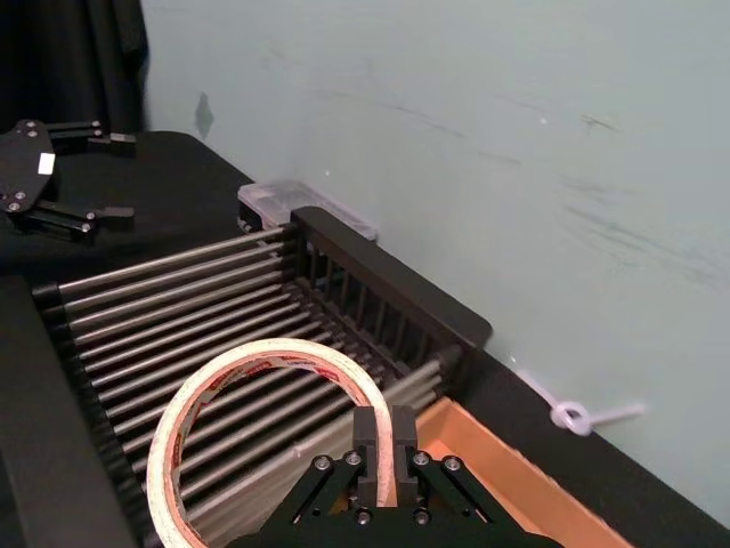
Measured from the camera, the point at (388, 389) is 26.0 centimeters away.
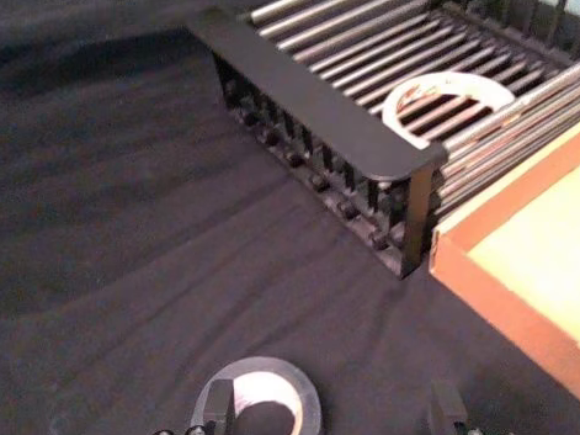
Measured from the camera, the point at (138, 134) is 41.4 centimeters away.
